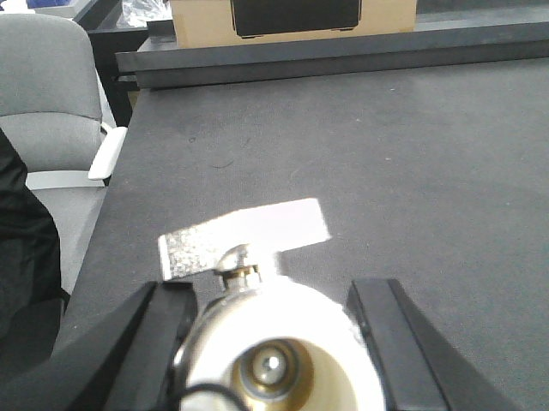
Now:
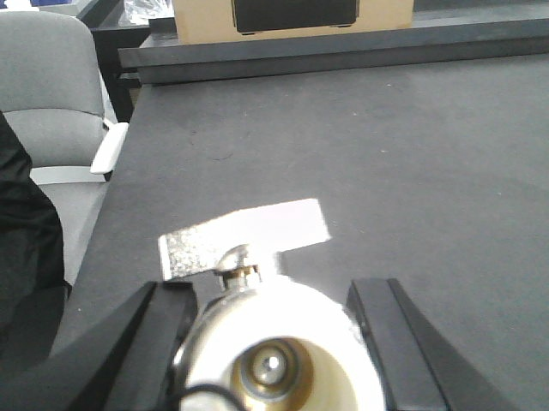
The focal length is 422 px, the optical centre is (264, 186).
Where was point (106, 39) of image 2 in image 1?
[104, 42]
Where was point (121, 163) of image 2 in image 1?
[119, 169]
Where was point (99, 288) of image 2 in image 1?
[95, 303]
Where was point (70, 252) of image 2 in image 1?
[68, 259]
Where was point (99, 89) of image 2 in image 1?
[97, 92]
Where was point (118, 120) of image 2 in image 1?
[117, 124]
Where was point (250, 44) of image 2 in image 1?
[250, 47]
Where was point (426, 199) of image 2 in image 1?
[433, 209]
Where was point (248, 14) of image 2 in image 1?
[248, 17]
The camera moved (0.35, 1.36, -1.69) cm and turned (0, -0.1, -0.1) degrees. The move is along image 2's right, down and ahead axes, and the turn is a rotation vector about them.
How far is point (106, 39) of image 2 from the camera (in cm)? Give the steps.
In image 1: (104, 42)
Lens distortion: small
With the camera's turn undone = (104, 42) rotated by (0, 0.1, 0.1) degrees = (105, 42)
Parallax in y = 42 - 39 = 3 px, too small to triangulate
Depth by eye ~ 127.1 cm
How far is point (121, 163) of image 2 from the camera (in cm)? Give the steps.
In image 1: (119, 169)
Lens distortion: small
With the camera's turn undone = (119, 169) rotated by (0, 0.1, 0.1) degrees = (120, 169)
Parallax in y = 169 - 163 = 6 px, too small to triangulate
Depth by eye ~ 70.5 cm
